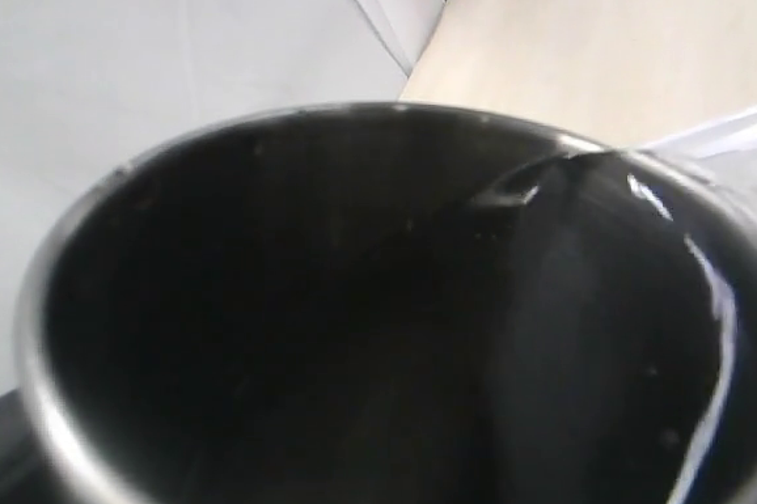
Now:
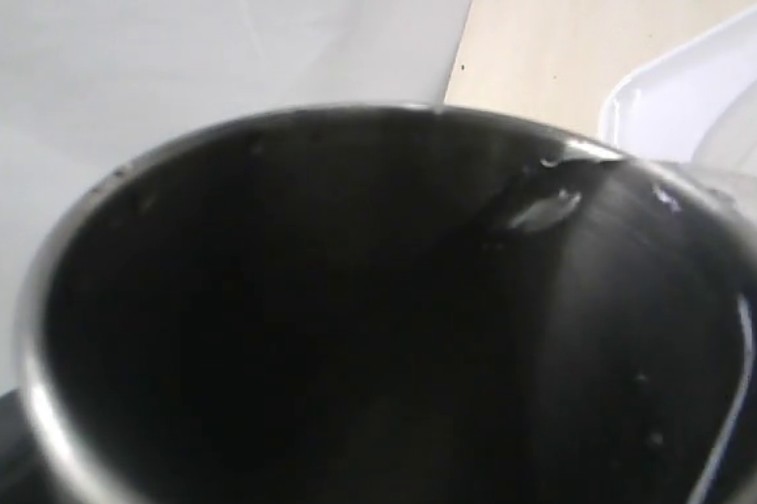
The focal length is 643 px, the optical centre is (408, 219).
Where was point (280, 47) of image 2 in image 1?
[213, 99]
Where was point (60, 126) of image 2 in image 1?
out of view
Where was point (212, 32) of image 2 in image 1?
[149, 71]
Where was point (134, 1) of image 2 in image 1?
[77, 26]
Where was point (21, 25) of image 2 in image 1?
out of view
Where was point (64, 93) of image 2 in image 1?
out of view
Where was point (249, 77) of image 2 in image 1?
[176, 120]
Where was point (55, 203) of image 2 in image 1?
out of view
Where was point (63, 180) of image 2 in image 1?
out of view
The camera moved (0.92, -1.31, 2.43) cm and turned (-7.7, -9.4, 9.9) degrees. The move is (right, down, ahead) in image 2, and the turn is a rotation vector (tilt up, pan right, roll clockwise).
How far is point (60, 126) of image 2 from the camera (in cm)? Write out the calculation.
Match in image 1: out of view, so can't triangulate
Depth by eye ≈ 46.0 cm
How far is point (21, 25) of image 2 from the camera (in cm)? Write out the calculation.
Match in image 1: out of view, so can't triangulate
Depth by eye ≈ 46.2 cm
